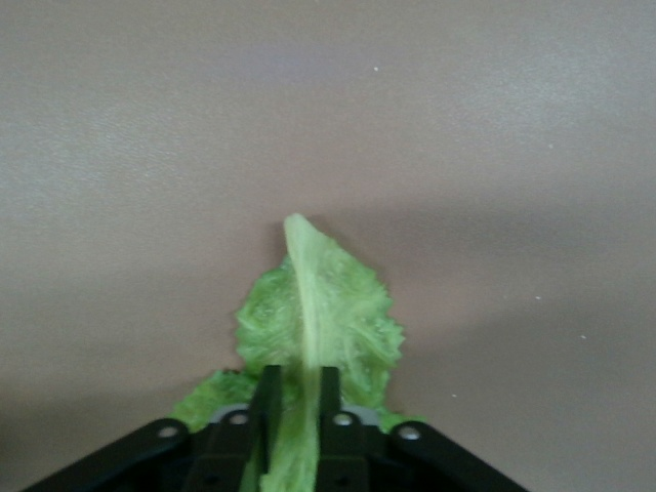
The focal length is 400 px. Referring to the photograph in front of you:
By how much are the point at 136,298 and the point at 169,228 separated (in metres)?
0.03

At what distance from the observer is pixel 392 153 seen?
0.16 meters

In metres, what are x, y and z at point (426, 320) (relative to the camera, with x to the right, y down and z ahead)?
(0.042, 0.031, 0.171)

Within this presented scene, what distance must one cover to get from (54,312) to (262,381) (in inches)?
3.59

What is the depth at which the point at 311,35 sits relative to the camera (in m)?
0.15

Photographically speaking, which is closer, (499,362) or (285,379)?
(285,379)

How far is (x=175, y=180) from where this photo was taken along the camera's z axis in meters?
0.16

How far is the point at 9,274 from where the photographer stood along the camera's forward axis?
0.512 feet

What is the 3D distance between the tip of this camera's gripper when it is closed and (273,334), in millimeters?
30

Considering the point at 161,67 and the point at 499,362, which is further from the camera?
the point at 499,362

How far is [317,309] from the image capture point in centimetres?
15.1

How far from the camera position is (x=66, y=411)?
6.49 inches

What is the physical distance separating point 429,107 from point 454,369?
0.369ft

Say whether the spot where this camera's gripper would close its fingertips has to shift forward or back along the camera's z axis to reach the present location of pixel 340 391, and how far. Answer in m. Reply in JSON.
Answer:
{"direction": "back", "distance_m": 0.025}

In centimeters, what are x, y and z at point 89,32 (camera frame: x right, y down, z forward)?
(-9.0, -8.1, 14.7)

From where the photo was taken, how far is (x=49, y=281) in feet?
0.52

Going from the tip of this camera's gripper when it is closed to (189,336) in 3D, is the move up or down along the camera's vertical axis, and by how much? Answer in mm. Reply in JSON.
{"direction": "up", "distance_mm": 23}

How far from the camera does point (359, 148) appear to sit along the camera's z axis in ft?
0.52

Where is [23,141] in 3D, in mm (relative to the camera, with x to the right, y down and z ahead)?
(-118, -40, 150)

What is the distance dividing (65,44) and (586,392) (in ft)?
0.86

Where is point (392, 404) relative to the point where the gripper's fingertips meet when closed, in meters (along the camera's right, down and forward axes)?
(0.038, 0.009, 0.010)

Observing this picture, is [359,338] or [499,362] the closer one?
[359,338]

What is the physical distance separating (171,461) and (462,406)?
12.6 cm

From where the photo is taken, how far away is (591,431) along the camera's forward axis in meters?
0.18

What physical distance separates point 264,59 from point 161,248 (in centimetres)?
8.5
